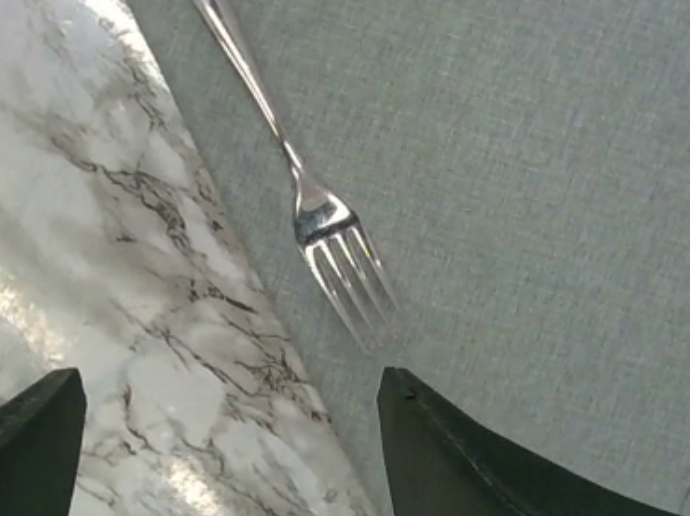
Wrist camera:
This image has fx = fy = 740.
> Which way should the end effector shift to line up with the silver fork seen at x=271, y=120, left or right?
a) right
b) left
a
